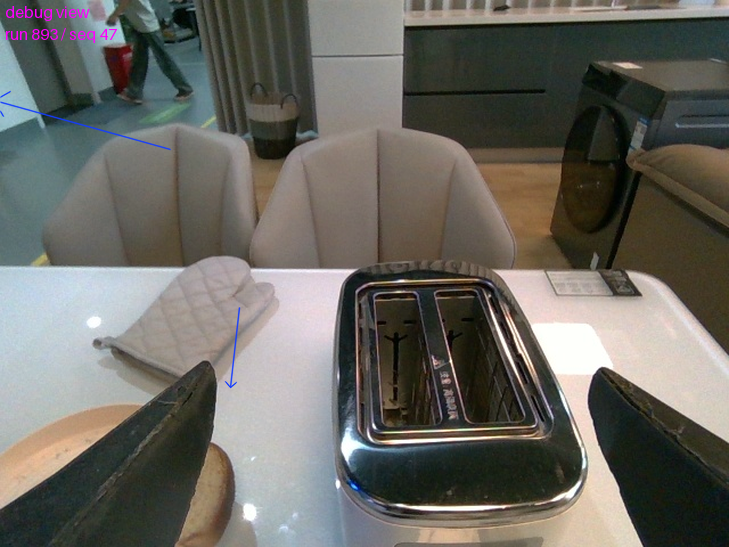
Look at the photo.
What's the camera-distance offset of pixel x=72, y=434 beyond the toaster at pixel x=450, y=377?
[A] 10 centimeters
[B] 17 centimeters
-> B
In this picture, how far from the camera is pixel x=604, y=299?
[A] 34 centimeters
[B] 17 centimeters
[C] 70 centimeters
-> C
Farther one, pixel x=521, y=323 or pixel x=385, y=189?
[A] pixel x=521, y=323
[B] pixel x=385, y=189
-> B
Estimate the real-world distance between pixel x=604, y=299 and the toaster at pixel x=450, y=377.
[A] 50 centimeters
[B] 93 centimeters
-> A
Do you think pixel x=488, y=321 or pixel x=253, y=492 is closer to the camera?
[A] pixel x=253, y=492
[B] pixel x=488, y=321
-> B
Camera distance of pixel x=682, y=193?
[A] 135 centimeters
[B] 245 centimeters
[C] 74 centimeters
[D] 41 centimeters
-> A
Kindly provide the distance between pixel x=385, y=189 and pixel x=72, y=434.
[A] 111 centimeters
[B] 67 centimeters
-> B
